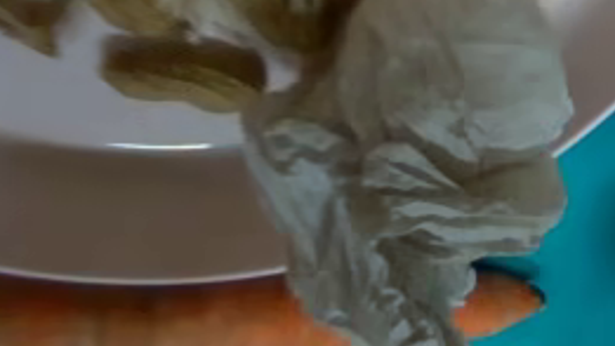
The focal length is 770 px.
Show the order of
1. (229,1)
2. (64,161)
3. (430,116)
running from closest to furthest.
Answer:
(430,116), (229,1), (64,161)

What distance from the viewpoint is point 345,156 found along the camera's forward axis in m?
0.11

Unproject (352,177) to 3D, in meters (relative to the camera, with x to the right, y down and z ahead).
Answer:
(0.007, 0.001, 0.108)

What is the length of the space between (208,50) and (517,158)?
0.06 meters

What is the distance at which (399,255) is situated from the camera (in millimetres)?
109

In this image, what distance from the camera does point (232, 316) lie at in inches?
6.18

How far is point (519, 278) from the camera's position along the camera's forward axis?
0.586 ft

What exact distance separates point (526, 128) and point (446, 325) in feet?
0.10

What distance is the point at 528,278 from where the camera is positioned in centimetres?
18.5

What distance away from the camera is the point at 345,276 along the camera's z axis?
0.373 ft

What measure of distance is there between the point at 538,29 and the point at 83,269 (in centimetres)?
9.2

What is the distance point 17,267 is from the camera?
0.14 metres

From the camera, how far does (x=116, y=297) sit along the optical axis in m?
0.15

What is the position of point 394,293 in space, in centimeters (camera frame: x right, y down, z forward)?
(1.3, 1.7, 10.9)

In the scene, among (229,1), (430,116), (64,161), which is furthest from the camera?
(64,161)

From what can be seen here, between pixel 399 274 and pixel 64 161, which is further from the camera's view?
pixel 64 161

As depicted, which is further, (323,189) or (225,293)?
(225,293)

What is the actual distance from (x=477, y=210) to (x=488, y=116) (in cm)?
1.3

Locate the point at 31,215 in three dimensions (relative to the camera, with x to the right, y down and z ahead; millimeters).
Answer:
(-49, 7, 147)

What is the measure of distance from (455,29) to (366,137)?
0.062 feet

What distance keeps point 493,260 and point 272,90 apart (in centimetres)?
7.6

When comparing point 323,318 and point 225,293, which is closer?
point 323,318

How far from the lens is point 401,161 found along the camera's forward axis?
103mm
